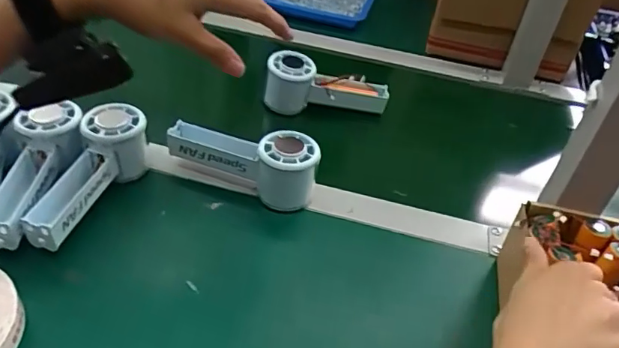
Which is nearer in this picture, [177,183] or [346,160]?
[177,183]

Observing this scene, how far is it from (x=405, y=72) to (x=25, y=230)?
55.2 cm

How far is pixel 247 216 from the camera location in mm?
479

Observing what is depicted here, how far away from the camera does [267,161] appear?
0.453m

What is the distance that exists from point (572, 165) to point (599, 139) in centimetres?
3.1

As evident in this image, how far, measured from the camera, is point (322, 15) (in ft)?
2.668

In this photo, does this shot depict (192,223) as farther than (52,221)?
Yes

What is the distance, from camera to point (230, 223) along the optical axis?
469 millimetres

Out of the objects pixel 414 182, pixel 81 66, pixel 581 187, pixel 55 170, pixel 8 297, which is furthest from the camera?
pixel 414 182

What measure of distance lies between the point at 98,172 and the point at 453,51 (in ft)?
1.808

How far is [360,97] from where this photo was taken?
2.018 ft

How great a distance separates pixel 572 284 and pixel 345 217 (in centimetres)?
22.1

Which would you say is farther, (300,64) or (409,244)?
(300,64)

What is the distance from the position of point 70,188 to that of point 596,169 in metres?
0.450

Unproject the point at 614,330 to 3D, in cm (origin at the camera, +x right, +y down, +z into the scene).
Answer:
(18.0, 9.2, 29.3)

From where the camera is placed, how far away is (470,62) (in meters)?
0.770

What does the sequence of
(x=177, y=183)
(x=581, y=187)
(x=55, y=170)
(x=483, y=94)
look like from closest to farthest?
(x=581, y=187)
(x=55, y=170)
(x=177, y=183)
(x=483, y=94)

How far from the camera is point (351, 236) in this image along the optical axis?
470 millimetres

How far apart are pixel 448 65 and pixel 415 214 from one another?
36.2cm

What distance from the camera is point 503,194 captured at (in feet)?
2.734

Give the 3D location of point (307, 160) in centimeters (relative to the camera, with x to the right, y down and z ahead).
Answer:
(-0.2, -1.2, 45.4)

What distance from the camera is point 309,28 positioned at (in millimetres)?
812

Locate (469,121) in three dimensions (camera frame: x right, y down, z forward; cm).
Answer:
(24.8, -8.1, 77.4)
